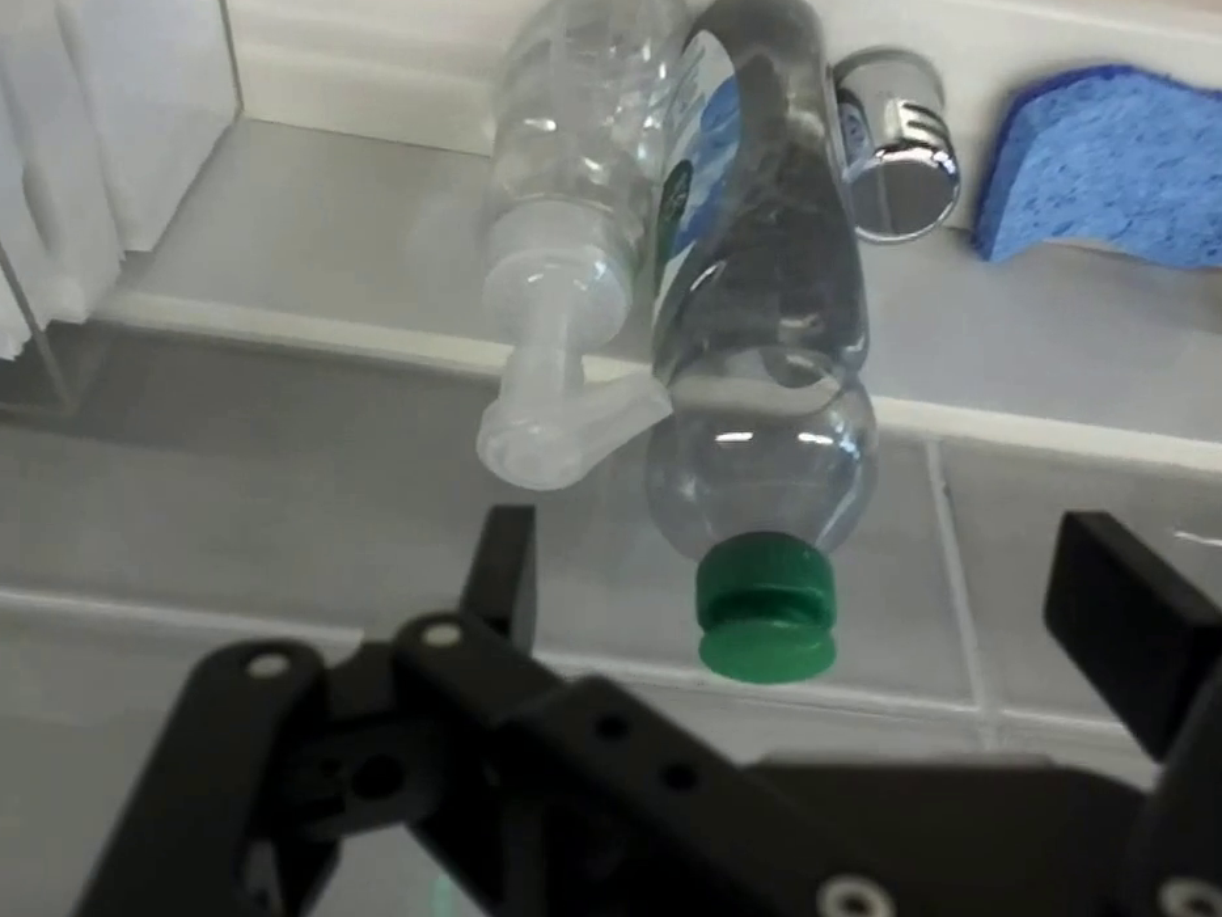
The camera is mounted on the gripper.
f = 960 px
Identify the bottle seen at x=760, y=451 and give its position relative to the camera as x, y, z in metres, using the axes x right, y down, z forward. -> (0.031, 0.000, 0.206)
